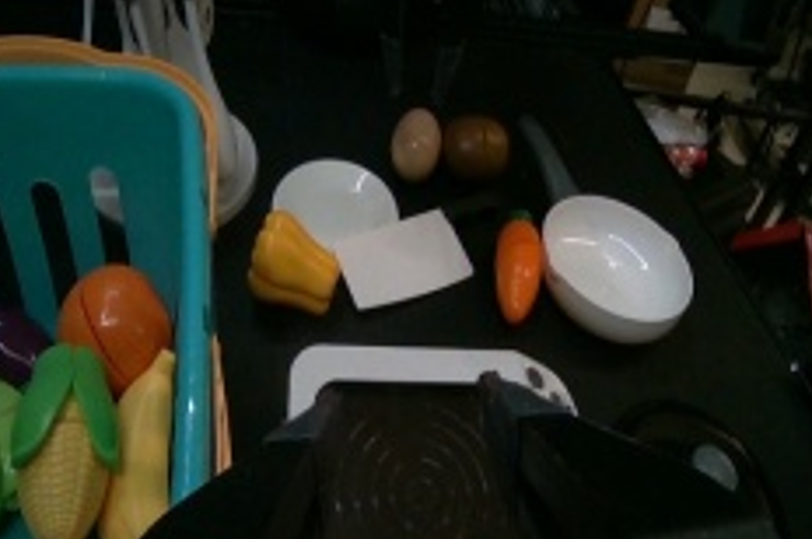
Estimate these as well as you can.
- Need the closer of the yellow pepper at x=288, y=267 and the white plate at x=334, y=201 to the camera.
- Checking the yellow pepper at x=288, y=267 against the white plate at x=334, y=201, the one with less depth is the yellow pepper.
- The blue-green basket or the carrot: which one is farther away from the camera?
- Of the two, the blue-green basket and the carrot, the farther is the carrot.
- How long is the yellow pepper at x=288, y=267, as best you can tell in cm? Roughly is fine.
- Judging from the image, the yellow pepper at x=288, y=267 is about 6 centimeters long.
